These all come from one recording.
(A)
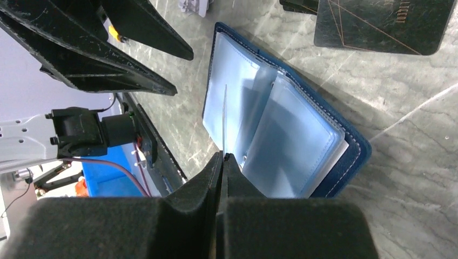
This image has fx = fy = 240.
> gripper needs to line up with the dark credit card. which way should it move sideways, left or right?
Right.
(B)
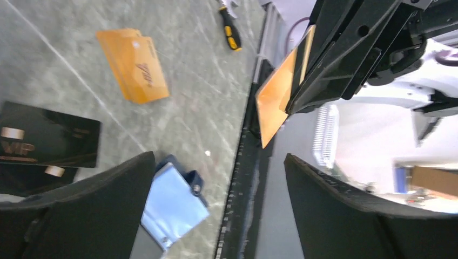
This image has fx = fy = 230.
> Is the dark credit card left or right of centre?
Left.
